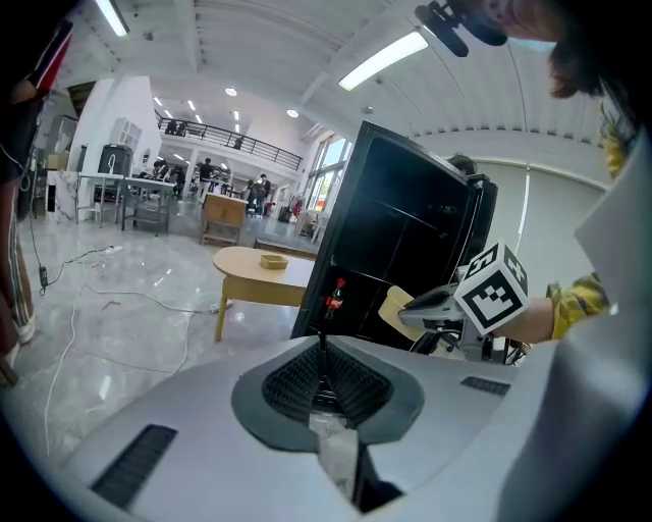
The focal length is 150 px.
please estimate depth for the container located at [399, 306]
256 mm.

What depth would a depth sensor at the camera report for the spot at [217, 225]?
2008 mm.

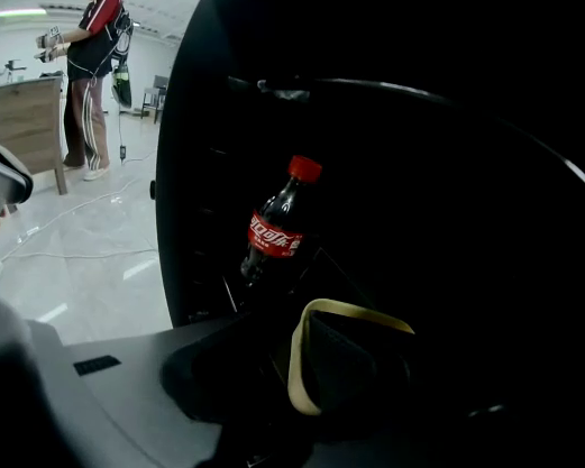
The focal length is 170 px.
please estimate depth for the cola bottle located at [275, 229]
148 mm.

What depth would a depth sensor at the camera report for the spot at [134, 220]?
722 mm.

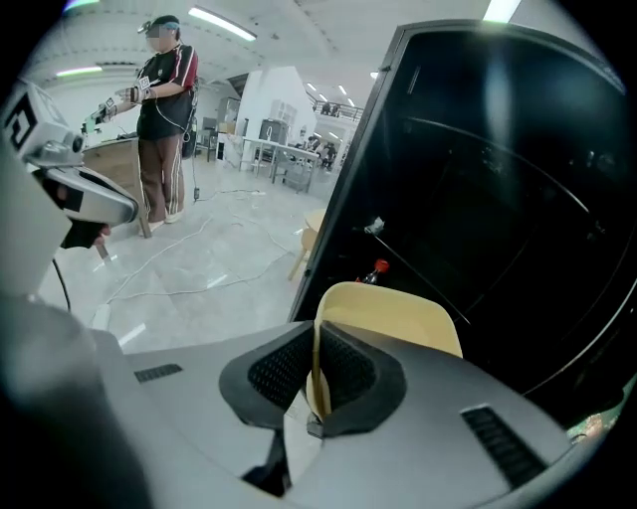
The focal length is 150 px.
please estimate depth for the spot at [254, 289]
843 mm.

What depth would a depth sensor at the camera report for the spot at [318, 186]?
3014 mm.

